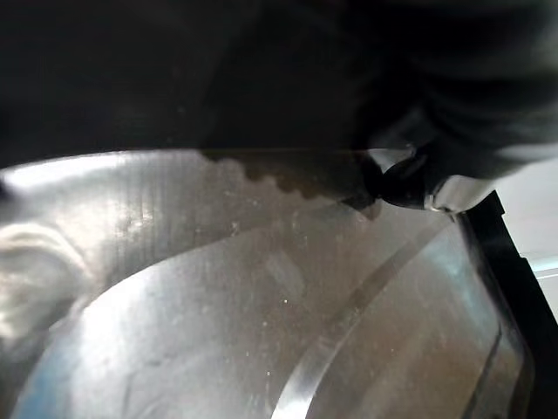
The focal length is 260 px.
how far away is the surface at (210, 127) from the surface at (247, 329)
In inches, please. about 2.2 inches
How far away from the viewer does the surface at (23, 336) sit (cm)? about 4.0 centimetres
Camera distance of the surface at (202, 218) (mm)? about 71 millimetres
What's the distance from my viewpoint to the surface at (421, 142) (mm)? about 93 millimetres
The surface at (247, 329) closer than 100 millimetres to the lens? yes
